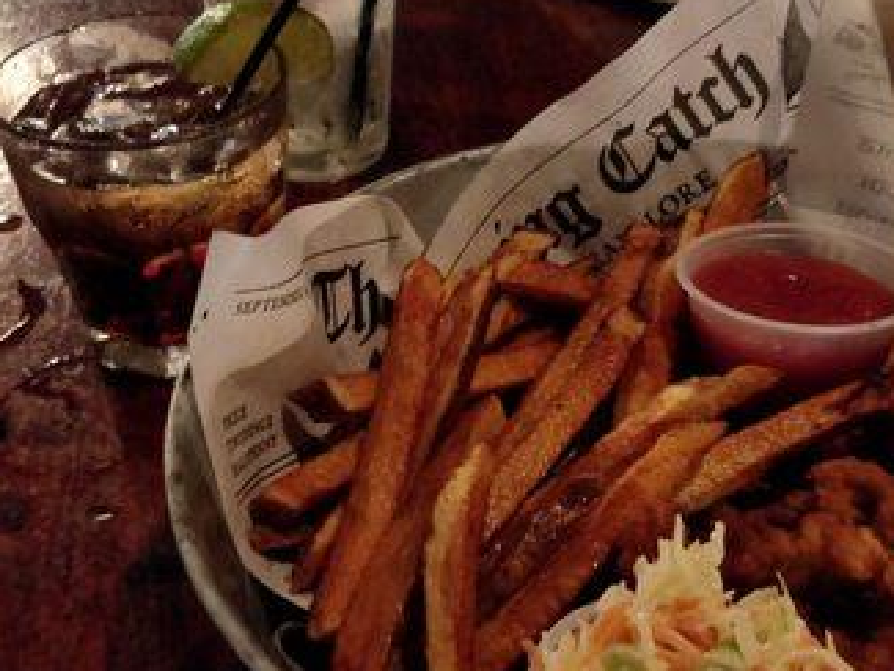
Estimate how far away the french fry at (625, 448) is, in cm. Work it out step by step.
Opposite edges: (484, 597), (766, 371)
Real size ≈ 8.4 cm
Size in the image = √((766 - 484)² + (597 - 371)²) = 361 px
Focal length ≈ 1480 px
Distance from the camera = focal length × real size / size in the image = 1480 × 8.4 / 361 = 34.4 cm
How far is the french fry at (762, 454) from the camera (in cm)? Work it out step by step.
Opposite edges: (675, 503), (868, 384)
Real size ≈ 5.3 cm
Size in the image = √((868 - 675)² + (503 - 384)²) = 227 px
Distance from the camera = focal length × real size / size in the image = 1480 × 5.3 / 227 = 34.6 cm
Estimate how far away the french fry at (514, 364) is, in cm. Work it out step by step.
Opposite edges: (473, 374), (560, 347)
Real size ≈ 2.3 cm
Size in the image = √((560 - 473)² + (374 - 347)²) = 91 px
Distance from the camera = focal length × real size / size in the image = 1480 × 2.3 / 91 = 37.4 cm
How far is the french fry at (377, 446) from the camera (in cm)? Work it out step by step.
Opposite edges: (432, 265), (327, 637)
Real size ≈ 9.0 cm
Size in the image = √((432 - 327)² + (637 - 265)²) = 387 px
Distance from the camera = focal length × real size / size in the image = 1480 × 9.0 / 387 = 34.4 cm
